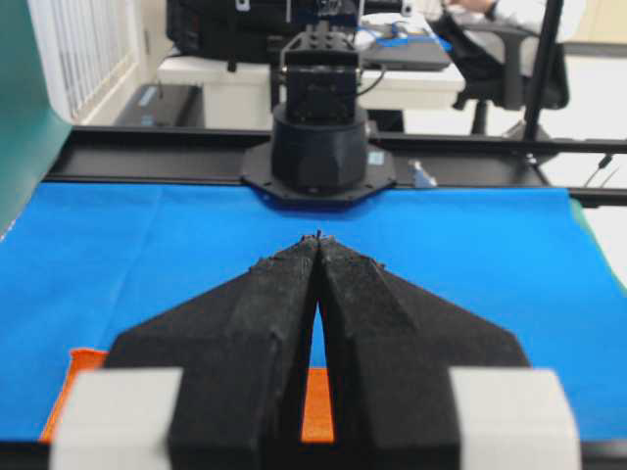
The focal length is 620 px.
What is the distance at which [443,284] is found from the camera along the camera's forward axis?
0.641 metres

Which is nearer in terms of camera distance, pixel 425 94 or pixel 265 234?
pixel 265 234

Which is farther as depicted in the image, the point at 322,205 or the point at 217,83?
the point at 217,83

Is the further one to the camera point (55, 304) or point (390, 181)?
point (390, 181)

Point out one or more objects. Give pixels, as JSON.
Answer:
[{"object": "towel", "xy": [83, 367]}]

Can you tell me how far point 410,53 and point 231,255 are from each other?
0.891 meters

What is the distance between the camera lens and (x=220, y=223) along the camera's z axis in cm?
74.6

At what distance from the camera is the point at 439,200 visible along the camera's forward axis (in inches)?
31.20

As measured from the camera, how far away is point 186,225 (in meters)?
0.741

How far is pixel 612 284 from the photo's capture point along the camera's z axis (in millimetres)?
636

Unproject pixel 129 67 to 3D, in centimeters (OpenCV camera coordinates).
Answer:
(-46.1, -43.8, 166.0)

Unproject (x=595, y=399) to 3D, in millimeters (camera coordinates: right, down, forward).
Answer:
(238, 138, 505)

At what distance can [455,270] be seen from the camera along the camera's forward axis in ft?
2.167

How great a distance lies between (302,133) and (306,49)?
96mm

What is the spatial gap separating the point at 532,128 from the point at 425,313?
2.998 ft

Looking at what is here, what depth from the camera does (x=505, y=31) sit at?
1677 mm

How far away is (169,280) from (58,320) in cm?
11.5

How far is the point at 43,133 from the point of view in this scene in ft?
2.760
